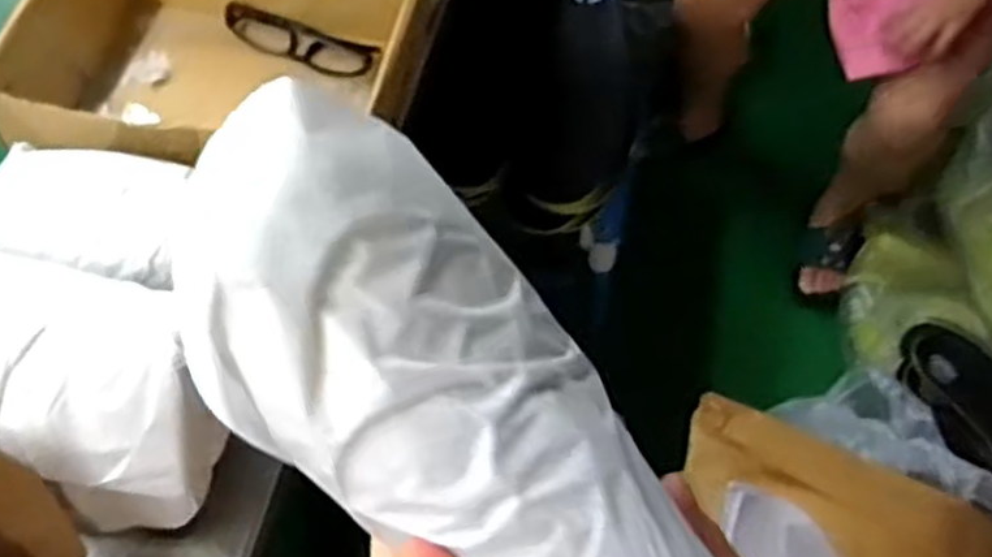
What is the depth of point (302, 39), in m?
0.746
